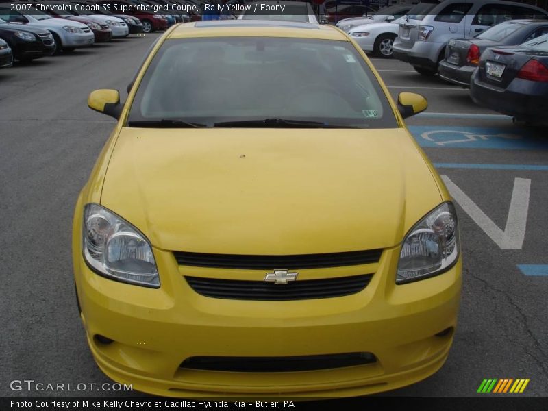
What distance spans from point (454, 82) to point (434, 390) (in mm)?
9372

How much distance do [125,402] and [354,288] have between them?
49.0 inches

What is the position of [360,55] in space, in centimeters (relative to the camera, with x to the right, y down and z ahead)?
(61, -105, 443)

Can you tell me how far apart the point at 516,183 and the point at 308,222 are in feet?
15.9

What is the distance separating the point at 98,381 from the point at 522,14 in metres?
14.1

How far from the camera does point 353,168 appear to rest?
10.4 ft

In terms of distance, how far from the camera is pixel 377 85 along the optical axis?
4.16 m

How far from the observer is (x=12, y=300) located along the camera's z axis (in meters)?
3.91

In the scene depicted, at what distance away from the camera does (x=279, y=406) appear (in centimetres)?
297

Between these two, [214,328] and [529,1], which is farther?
[529,1]

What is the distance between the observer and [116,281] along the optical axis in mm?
2652

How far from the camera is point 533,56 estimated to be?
8469 mm

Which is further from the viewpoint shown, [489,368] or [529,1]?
[529,1]

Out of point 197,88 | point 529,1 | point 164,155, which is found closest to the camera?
point 164,155

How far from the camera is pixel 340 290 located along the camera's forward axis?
260 cm

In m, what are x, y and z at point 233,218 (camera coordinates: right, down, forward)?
(-0.17, 0.06, 2.70)

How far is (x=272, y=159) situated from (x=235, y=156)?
0.20 metres

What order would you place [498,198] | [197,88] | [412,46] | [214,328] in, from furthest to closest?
[412,46] → [498,198] → [197,88] → [214,328]

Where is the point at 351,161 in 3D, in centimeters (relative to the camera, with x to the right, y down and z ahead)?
(40, -23, 325)

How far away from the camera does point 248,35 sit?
14.4ft

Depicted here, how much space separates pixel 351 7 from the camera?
110ft

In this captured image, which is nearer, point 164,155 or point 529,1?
point 164,155

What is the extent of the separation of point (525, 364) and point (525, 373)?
0.33 feet
